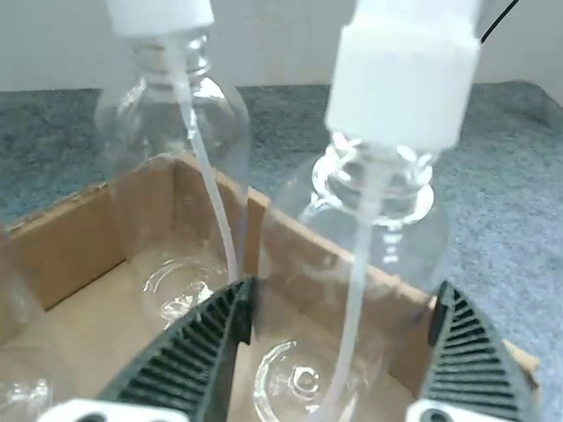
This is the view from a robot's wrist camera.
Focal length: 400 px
distance from camera to the spot at pixel (295, 77) in centimetres?

about 33.2cm

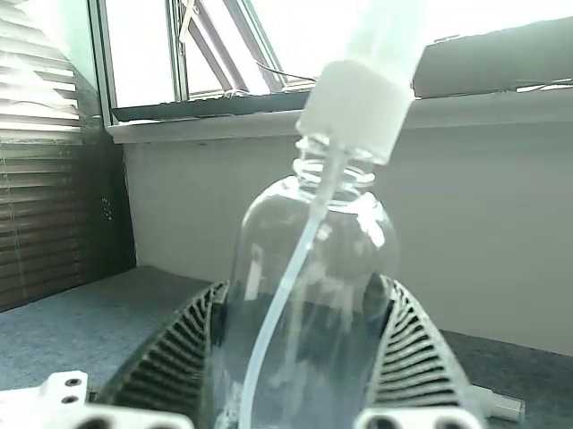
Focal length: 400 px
distance from camera to the spot at pixel (497, 201) in centimetres?

about 44.5cm

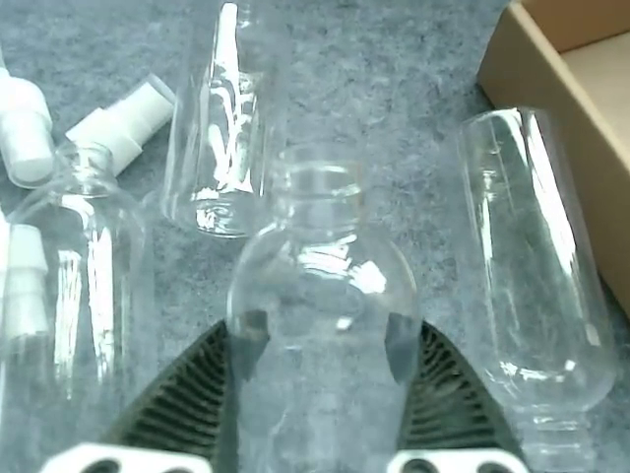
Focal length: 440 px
distance from camera to the cardboard box at (571, 80) in centimetres?

about 15.5cm

